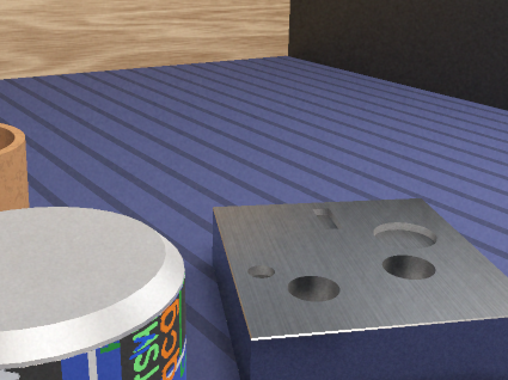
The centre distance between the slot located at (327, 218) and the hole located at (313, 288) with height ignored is 85 mm.
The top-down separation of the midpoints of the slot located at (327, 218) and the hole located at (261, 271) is 78 mm.
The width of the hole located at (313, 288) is 25 mm.
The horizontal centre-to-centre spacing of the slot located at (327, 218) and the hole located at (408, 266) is 70 mm.
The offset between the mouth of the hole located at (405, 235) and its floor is 5 mm.
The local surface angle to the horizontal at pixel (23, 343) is 45 degrees.
